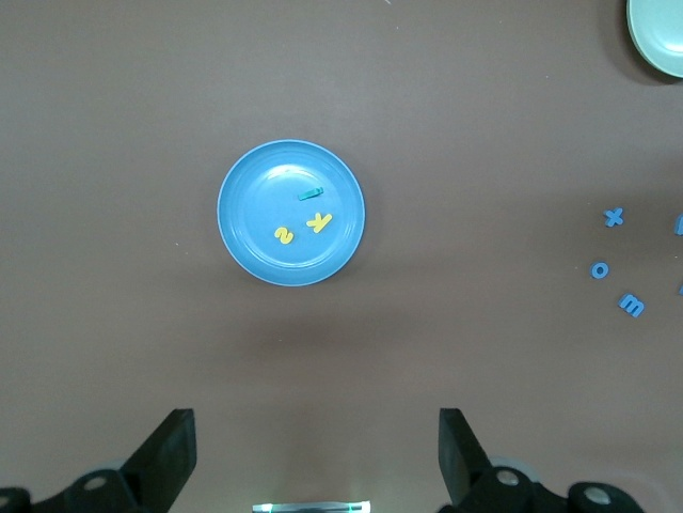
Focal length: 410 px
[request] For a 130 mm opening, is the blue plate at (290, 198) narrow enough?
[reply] no
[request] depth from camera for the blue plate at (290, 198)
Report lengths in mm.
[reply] 567
